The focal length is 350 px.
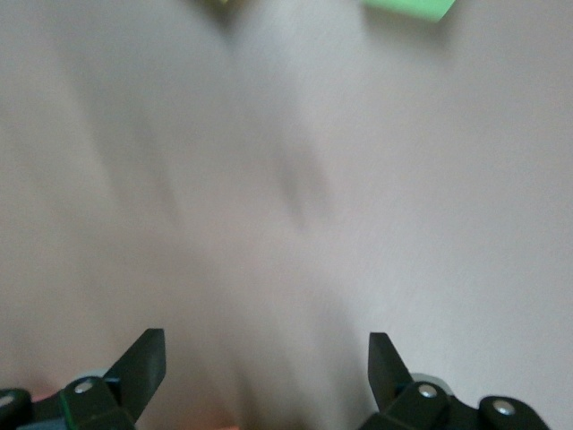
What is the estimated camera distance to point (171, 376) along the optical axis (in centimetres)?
29.4

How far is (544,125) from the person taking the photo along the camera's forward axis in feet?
0.82

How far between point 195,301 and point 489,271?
0.23 metres

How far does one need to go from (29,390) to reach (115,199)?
19.1cm

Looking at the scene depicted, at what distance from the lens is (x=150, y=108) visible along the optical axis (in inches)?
10.46

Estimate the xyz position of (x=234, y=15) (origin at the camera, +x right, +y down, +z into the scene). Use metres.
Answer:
(-0.041, -0.149, 0.254)

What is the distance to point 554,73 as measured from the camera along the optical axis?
247mm

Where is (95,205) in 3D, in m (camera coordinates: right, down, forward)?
(-0.156, -0.011, 0.278)

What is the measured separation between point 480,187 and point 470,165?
0.061ft

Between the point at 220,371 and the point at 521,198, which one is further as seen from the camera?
the point at 220,371

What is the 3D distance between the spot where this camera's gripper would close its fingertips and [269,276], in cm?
11.5

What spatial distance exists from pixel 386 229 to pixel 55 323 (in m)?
0.29

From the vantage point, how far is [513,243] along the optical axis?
0.865 feet

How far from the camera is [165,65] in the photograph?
26.1cm

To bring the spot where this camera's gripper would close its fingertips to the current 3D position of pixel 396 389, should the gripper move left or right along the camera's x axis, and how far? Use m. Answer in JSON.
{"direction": "right", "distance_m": 0.046}

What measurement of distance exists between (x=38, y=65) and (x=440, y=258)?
346 millimetres

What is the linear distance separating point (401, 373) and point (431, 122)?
7.79 inches

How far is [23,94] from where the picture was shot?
27.0 cm

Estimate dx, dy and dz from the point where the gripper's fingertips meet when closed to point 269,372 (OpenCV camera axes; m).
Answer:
(-0.006, 0.066, 0.124)

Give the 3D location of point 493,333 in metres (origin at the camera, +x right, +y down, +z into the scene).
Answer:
(0.163, 0.091, 0.274)

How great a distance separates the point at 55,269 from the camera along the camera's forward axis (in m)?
0.29

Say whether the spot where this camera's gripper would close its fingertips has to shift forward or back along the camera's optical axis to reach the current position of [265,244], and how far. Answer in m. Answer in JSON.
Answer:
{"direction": "forward", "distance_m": 0.110}

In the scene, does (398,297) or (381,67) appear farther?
(398,297)

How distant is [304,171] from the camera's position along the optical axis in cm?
26.6
